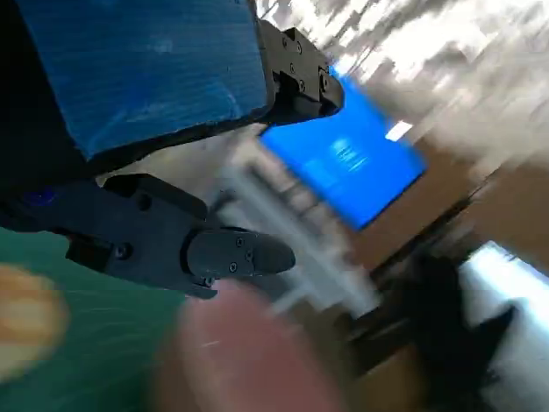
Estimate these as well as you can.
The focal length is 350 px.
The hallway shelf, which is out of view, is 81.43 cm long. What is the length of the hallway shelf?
81.43 cm

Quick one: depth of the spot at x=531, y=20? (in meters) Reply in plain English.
3.19 meters or so.

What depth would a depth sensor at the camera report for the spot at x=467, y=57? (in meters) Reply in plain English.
Approximately 3.81 meters.

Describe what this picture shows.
A tilted, blurry view past a black gripper shows a blurred pink object close to the camera, a green surface with a round tan and orange item on it, and a bright blue rectangle in the background.

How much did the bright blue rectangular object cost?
The photo can't show what the blue object cost.

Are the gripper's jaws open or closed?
Open

